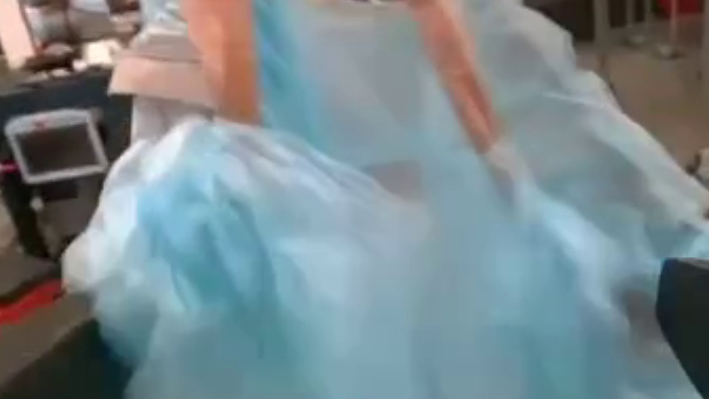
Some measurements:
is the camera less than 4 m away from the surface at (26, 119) Yes.
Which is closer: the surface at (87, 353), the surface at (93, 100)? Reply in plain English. The nearer to the camera, of the surface at (87, 353) and the surface at (93, 100), is the surface at (87, 353).
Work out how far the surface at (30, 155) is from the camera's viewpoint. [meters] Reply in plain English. The surface at (30, 155) is at a depth of 2.32 m.
